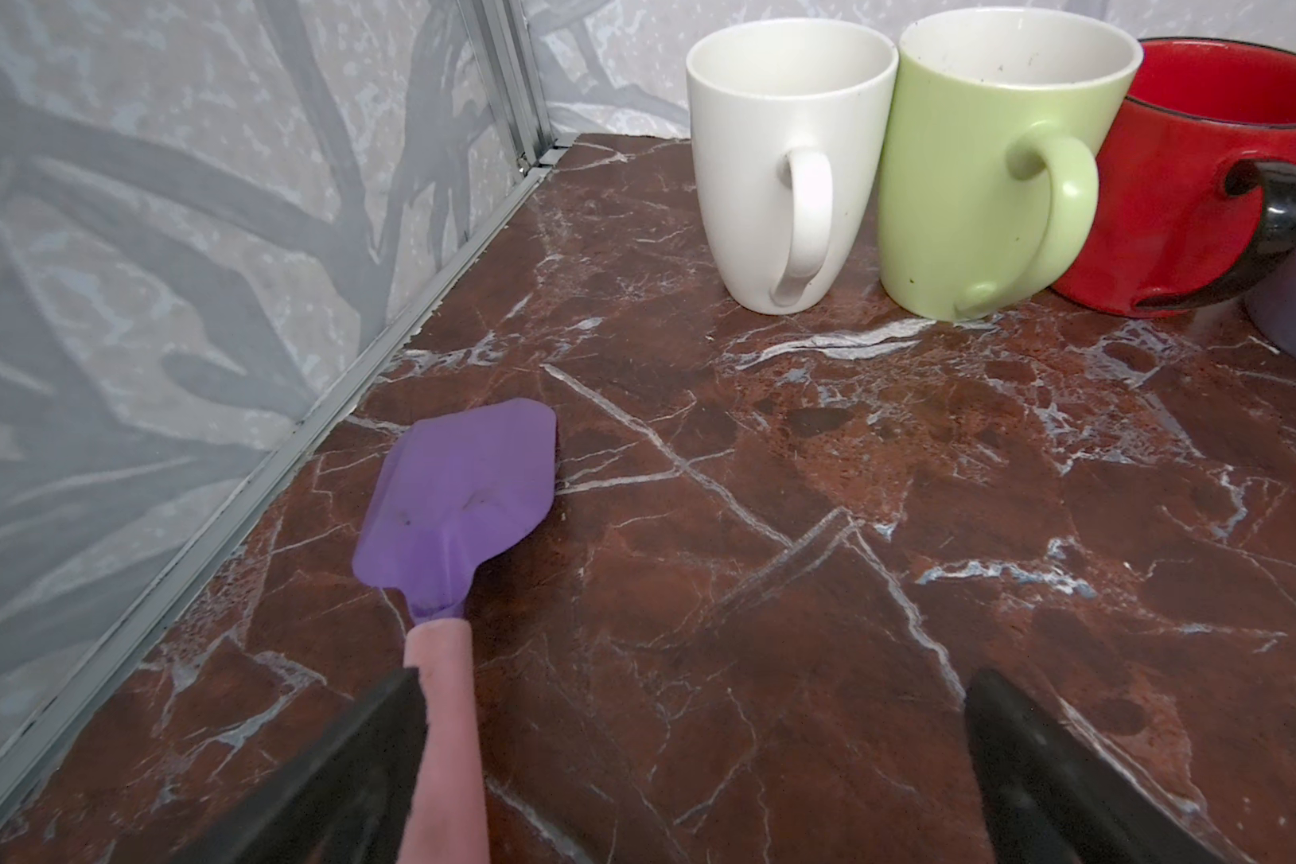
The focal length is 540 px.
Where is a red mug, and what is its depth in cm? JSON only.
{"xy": [1213, 179], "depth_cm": 19.6}
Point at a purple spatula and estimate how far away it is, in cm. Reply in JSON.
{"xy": [461, 492], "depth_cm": 18.4}
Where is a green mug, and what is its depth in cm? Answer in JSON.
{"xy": [990, 169], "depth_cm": 19.2}
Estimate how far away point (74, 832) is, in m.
0.149
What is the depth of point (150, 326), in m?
0.237
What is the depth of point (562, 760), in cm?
15.3
